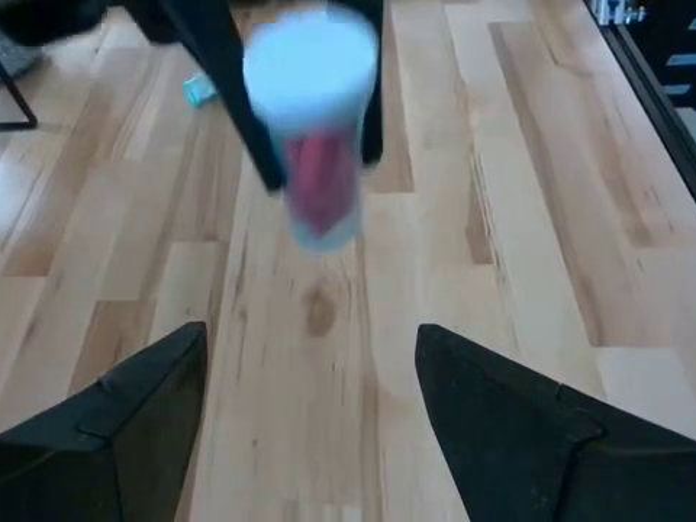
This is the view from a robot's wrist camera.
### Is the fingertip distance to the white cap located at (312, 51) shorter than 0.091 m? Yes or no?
yes

